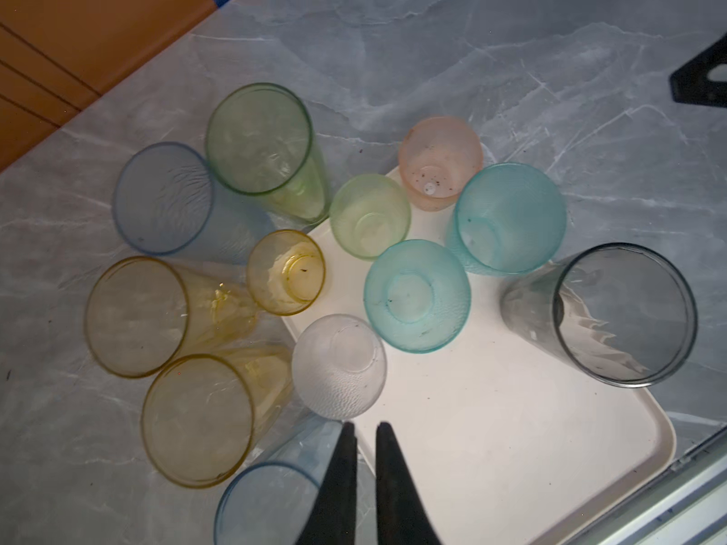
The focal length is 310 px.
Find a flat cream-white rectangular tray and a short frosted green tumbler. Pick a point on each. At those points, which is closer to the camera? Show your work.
Flat cream-white rectangular tray: pixel (508, 448), depth ≈ 31.5 cm
Short frosted green tumbler: pixel (370, 216), depth ≈ 27.3 cm
Depths: 27.3 < 31.5
Closer to the camera: short frosted green tumbler
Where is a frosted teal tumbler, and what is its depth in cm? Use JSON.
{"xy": [415, 296], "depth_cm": 22.8}
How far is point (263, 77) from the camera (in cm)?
39.3
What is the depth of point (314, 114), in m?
0.380
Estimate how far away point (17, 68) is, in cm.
36.2
